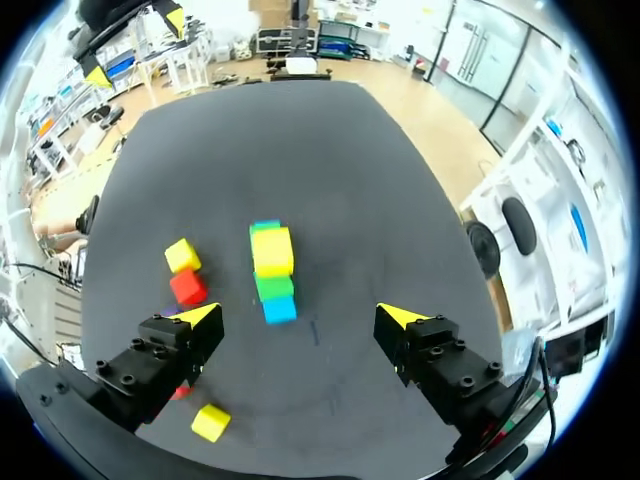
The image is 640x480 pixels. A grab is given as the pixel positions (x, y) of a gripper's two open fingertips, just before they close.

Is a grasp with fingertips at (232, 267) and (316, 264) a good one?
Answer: Yes

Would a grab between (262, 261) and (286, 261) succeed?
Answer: No

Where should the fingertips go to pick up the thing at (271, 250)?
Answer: [[243, 272], [304, 270]]

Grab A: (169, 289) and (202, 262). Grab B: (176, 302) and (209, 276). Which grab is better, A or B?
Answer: B

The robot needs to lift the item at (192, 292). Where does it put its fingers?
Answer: [[176, 300], [210, 278]]

